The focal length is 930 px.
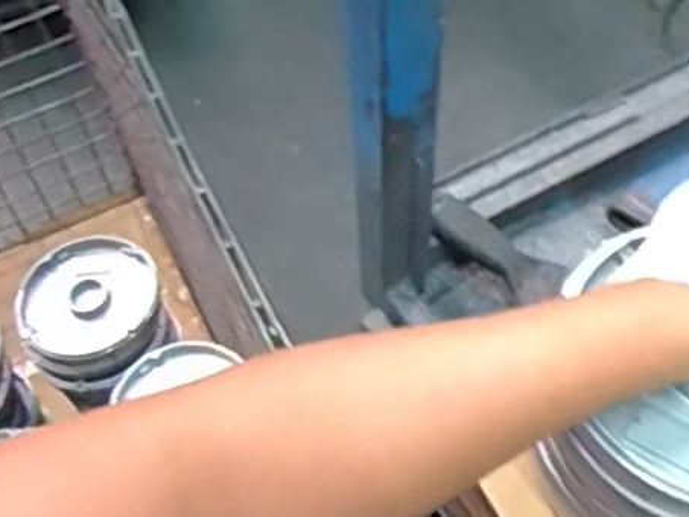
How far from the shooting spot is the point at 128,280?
3.072ft

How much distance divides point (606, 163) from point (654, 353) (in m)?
0.467

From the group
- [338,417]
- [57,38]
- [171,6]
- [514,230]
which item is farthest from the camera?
[171,6]

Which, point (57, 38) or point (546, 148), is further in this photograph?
point (57, 38)

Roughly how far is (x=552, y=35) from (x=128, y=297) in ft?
5.188

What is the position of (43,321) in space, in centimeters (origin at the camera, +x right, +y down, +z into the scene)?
(-29.9, 6.3, 91.7)

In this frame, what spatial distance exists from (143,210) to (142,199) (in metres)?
0.018

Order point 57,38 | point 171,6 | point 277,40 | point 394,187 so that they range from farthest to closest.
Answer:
point 171,6, point 277,40, point 57,38, point 394,187

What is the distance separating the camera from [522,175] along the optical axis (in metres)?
0.792

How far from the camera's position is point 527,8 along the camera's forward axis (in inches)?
88.17

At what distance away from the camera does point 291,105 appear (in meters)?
1.786

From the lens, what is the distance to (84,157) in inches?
54.98

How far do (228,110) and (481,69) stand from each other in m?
0.753

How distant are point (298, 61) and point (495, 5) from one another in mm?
720

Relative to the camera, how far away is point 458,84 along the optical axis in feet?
7.580

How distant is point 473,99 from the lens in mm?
2281

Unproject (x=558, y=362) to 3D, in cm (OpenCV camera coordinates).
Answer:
(8.2, 4.0, 35.7)

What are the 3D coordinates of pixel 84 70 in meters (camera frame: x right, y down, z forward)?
(-0.358, -0.259, 1.275)

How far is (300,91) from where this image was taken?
1.773 metres

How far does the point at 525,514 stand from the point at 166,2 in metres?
1.778

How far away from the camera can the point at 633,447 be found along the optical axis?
0.402 m

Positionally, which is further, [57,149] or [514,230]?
[57,149]
